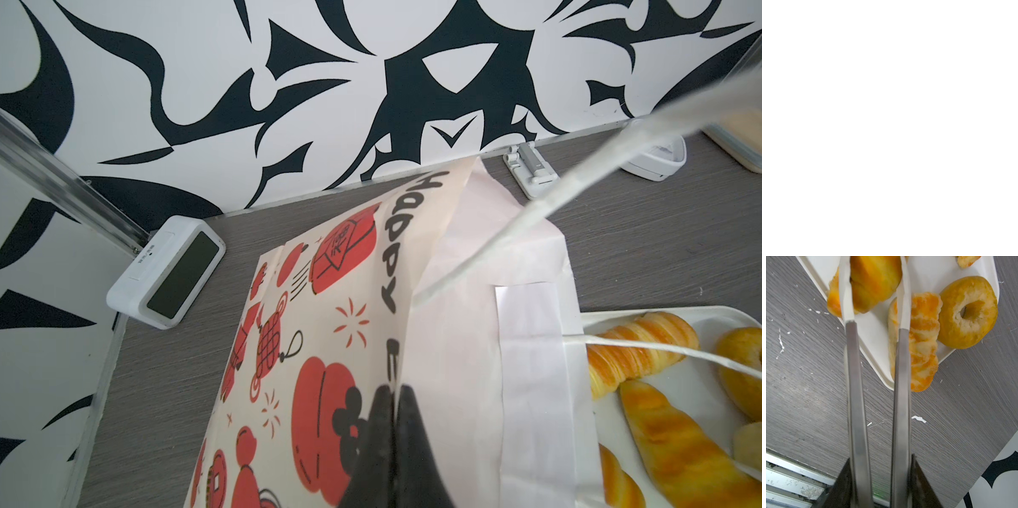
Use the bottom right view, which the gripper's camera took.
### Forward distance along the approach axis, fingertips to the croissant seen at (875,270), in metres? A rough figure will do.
0.10 m

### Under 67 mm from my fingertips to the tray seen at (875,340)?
no

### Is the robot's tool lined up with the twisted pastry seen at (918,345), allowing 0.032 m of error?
no

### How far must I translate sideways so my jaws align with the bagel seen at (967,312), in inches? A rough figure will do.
right 5 in

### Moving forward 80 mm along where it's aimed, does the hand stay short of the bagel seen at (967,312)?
yes

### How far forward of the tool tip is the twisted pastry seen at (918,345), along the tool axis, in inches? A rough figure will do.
5 in

